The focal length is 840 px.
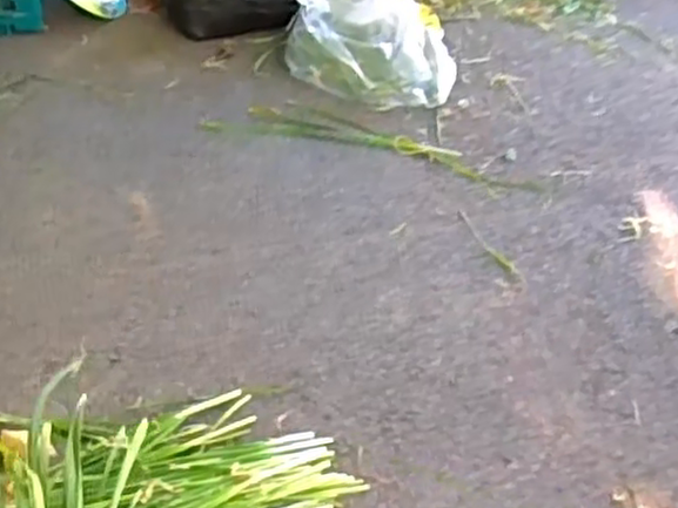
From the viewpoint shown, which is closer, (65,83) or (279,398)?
(279,398)

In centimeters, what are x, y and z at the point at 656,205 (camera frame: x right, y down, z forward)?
(49.7, -7.6, 131.8)

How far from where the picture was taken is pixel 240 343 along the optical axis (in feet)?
3.552

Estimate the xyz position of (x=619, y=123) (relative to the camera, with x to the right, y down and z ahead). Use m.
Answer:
(0.494, -0.230, 1.479)

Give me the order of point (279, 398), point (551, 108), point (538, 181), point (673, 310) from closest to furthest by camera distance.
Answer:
point (279, 398) → point (673, 310) → point (538, 181) → point (551, 108)

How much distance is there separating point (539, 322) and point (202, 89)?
740 millimetres

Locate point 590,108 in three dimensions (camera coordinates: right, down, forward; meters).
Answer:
(0.454, -0.263, 1.515)

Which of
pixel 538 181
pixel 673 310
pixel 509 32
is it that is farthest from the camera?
pixel 509 32

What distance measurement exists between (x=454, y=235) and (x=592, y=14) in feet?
2.525

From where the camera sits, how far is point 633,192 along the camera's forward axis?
1.345 metres

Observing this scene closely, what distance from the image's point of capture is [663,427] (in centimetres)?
103.6

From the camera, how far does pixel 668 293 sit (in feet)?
3.883

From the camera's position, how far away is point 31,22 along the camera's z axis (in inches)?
61.93

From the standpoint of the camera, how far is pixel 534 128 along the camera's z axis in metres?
1.459

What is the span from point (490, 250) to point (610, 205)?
9.28 inches

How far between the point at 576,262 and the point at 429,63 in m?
0.477

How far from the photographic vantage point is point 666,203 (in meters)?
1.322

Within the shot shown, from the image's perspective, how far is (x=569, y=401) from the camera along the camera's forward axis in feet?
3.488

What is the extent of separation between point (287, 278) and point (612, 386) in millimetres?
449

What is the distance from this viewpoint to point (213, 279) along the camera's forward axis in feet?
3.933

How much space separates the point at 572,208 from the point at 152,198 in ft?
2.134

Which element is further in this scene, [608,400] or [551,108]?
[551,108]
